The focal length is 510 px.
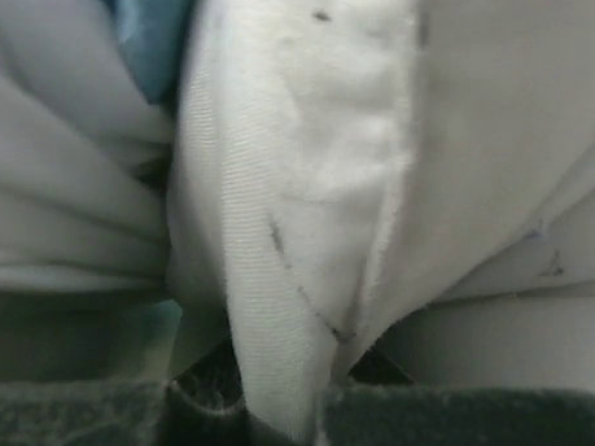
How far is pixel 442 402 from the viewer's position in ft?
0.103

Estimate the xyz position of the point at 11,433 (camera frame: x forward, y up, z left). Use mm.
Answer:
(32, -13, 18)

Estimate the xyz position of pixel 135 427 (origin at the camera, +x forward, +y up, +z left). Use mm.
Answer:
(32, -13, 10)

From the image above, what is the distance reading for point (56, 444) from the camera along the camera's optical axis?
31 mm

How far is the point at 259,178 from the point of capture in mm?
74

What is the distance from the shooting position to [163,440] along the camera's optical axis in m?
0.036

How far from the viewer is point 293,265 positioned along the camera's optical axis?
2.92 inches

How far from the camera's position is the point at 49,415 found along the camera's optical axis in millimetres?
33

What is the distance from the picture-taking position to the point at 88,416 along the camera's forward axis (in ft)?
0.106

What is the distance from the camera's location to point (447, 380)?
135 mm

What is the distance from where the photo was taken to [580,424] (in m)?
0.030
